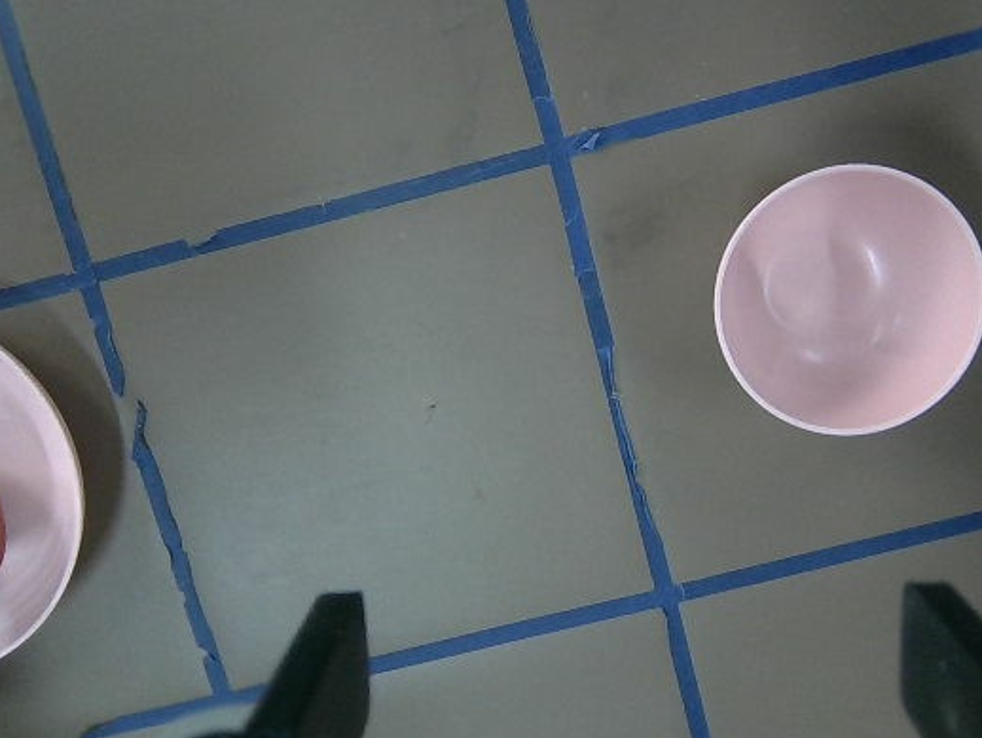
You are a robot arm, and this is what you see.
- how far forward must the claw go to be level with the bowl near x=852, y=283
Report lengths in cm. A rough figure will do.
= 28
- To aim straight at the bowl near x=852, y=283, how far up or down in the gripper's own frame should the gripper travel in cm? A rough figure will do. Count up as positive.
= 3
- Can you confirm the bowl near x=852, y=283 lies to the right of the end effector? Reply YES or NO.
= YES
